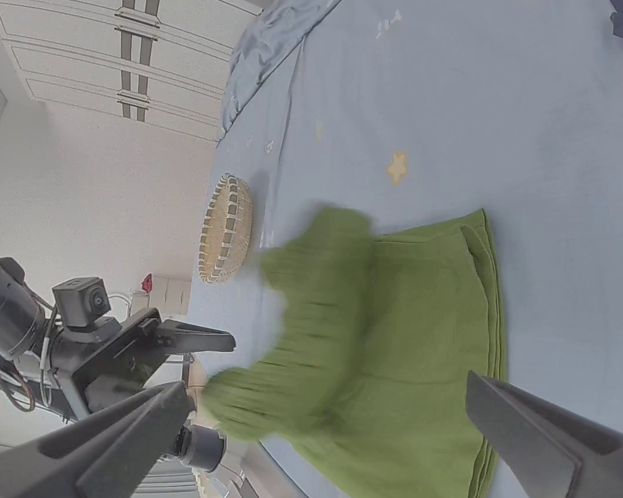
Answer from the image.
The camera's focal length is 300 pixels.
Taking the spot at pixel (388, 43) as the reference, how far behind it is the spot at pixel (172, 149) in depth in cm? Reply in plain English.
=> The spot at pixel (172, 149) sits deeper in the scene than the spot at pixel (388, 43), by 232.1 centimeters.
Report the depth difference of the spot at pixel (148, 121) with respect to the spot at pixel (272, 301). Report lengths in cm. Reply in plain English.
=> Measured from the camera, the spot at pixel (148, 121) sits behind the spot at pixel (272, 301) by 167.7 centimeters.
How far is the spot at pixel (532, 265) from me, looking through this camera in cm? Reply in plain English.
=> The camera sees the spot at pixel (532, 265) at a depth of 17.8 centimeters.
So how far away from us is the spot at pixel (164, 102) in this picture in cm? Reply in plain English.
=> The spot at pixel (164, 102) has a depth from the camera of 191.8 centimeters.
